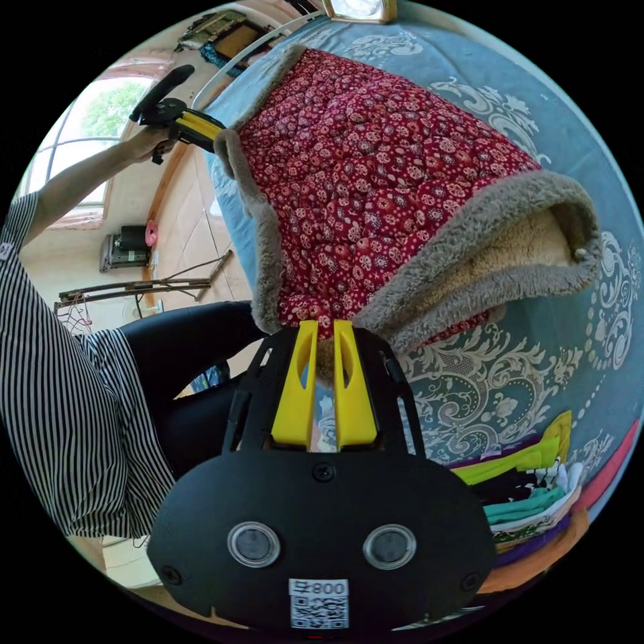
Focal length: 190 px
Q: Checking: how far is the spot at pixel (320, 406) from my camera right now?
A: Approximately 12.6 in
Q: Please identify which of the spot at pixel (426, 391) and the spot at pixel (355, 461) is nearest the camera.
A: The spot at pixel (355, 461)
Q: Which one's further back, the spot at pixel (412, 488) or the spot at pixel (373, 428)?
A: The spot at pixel (373, 428)
Q: Between the spot at pixel (320, 406) and the spot at pixel (373, 428), how far is it?
A: Approximately 11.0 in
Q: the spot at pixel (373, 420) or the spot at pixel (236, 266) nearer to camera
A: The spot at pixel (373, 420)
